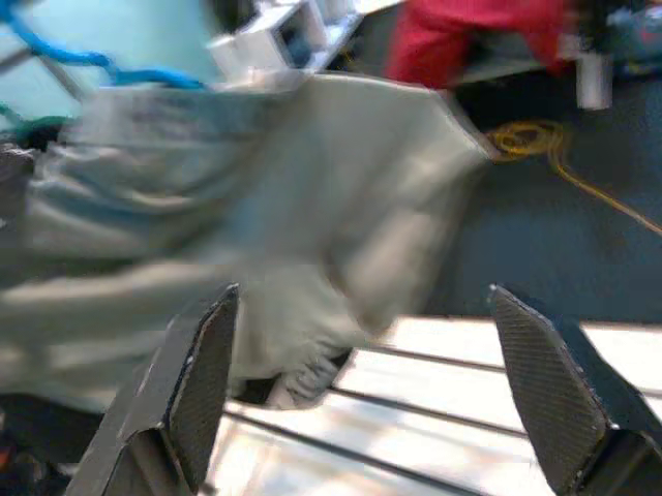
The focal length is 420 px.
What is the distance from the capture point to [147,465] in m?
0.068

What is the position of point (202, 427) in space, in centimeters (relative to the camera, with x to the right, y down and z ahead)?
(-2.5, 3.5, 8.1)

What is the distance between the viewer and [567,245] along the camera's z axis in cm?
91.0

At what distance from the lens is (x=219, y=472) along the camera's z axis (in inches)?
34.05

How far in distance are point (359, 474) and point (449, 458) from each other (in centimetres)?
17.0

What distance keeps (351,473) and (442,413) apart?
0.206 metres

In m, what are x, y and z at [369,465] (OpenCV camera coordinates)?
(0.073, 0.419, 0.786)

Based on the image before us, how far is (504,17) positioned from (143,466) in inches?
45.54

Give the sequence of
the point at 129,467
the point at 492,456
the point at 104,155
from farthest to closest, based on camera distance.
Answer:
1. the point at 492,456
2. the point at 104,155
3. the point at 129,467

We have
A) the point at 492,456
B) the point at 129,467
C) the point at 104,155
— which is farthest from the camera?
the point at 492,456

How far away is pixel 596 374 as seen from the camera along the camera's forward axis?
75 millimetres

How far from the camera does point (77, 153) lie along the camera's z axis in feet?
0.735

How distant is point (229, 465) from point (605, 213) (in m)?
0.984

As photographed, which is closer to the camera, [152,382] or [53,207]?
[152,382]

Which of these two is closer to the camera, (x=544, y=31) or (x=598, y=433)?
(x=598, y=433)

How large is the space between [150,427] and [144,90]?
0.667 feet

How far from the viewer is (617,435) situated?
0.066 meters

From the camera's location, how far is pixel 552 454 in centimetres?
8.2

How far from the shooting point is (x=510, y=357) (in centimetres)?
10.4

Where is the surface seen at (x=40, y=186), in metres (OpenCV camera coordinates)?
(-0.161, -0.032, 0.231)

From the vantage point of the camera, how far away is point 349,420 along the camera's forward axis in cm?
85.0

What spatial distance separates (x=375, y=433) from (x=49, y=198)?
74.9 centimetres
